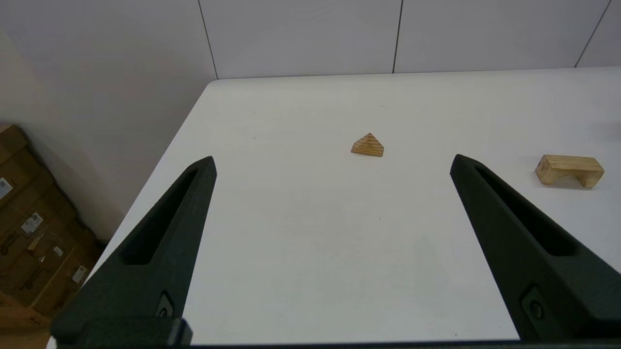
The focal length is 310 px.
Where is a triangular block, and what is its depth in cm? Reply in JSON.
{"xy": [367, 146], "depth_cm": 47.9}
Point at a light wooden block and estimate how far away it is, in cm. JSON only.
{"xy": [557, 166], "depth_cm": 39.5}
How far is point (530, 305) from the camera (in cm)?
7.8
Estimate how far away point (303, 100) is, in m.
0.620
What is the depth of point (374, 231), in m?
0.366
